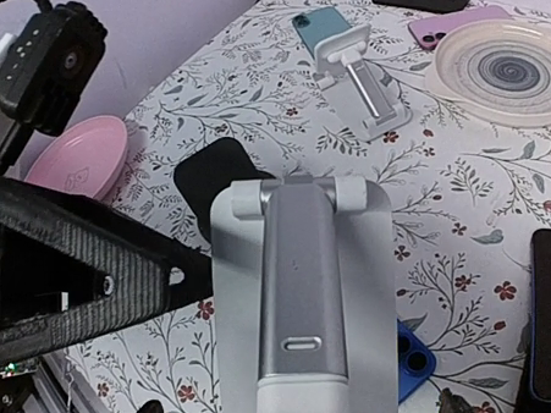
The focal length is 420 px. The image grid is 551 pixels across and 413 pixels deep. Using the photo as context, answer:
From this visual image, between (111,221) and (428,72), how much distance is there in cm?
36.8

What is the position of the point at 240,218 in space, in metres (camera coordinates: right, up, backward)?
(-0.012, -0.004, -0.146)

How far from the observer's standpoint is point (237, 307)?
14.6 cm

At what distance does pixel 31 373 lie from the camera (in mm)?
373

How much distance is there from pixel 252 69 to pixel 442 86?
277 mm

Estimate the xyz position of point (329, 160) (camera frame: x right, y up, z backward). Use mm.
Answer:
(54, 47, -419)

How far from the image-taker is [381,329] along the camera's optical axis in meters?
0.148

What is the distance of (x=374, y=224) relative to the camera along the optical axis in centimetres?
15.0

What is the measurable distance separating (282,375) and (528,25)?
0.529 metres

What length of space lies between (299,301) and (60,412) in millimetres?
372

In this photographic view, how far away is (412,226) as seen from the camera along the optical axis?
0.346m

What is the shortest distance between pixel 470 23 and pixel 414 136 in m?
0.192

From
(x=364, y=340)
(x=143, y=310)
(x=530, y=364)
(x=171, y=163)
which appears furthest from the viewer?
(x=171, y=163)

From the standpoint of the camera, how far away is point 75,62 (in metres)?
0.156

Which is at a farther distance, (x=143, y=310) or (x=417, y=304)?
(x=417, y=304)

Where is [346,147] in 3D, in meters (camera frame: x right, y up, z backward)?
(0.073, 0.061, -0.423)

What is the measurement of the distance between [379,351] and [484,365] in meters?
0.168

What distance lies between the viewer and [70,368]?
1.212 ft

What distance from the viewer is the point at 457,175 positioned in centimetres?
36.0

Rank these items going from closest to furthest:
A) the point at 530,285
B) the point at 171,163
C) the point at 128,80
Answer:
1. the point at 530,285
2. the point at 171,163
3. the point at 128,80

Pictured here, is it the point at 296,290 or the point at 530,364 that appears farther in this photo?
the point at 530,364

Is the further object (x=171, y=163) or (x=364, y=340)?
(x=171, y=163)

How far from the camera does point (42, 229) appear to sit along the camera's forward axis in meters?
0.098
